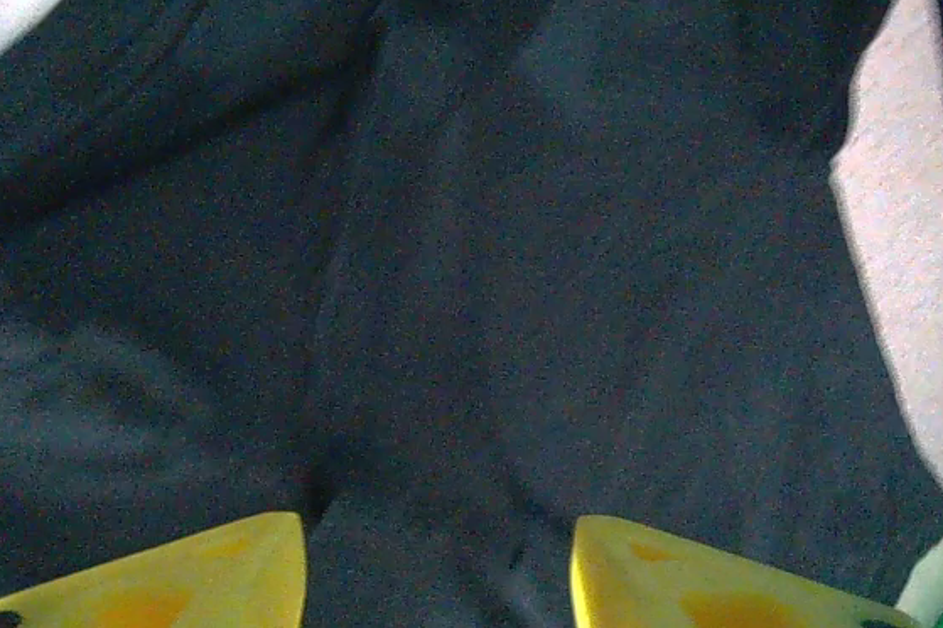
The three-part move needed to put the fingertips on the black cloth at <459, 181> is 1cm right, 1cm up and 16cm forward.
